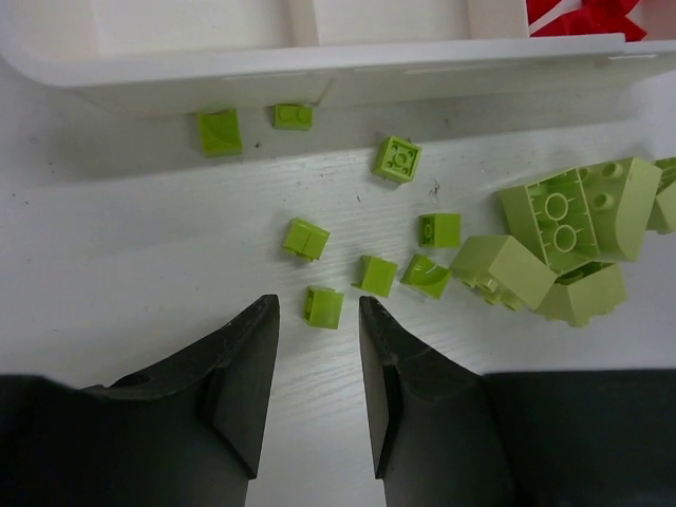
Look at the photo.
Reading the image line by line, starting at the top like a page of text, which of the green lego located at (496,264) or the lime green brick located at (219,127) comes later?
1) the green lego
2) the lime green brick
=> 1)
To start with the leftmost of the two items in the image, which should the arm pick up, the lime green brick located at (219,127) or the green lego located at (496,264)?
1) the green lego
2) the lime green brick
=> 2)
Would the claim 'the lime green brick located at (219,127) sits to the left of the green lego located at (496,264) from the camera's view' be a mistake?
1) no
2) yes
=> 1)
If both were moved onto an empty tray, which would take up more of its surface, the green lego located at (496,264) or the lime green brick located at (219,127)?
1) the green lego
2) the lime green brick
=> 1)
